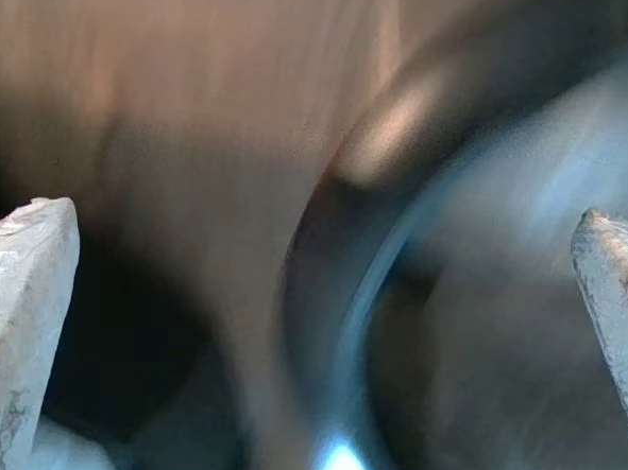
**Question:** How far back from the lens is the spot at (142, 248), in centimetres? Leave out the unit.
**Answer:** 58.1

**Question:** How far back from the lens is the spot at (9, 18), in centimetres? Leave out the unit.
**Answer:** 49.4

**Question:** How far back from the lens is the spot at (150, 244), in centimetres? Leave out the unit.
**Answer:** 57.7

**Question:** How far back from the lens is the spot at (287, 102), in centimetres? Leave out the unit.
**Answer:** 48.9

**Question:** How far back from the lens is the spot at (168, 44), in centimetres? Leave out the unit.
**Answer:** 48.2

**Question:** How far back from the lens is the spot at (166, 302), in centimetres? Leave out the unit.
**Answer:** 56.6

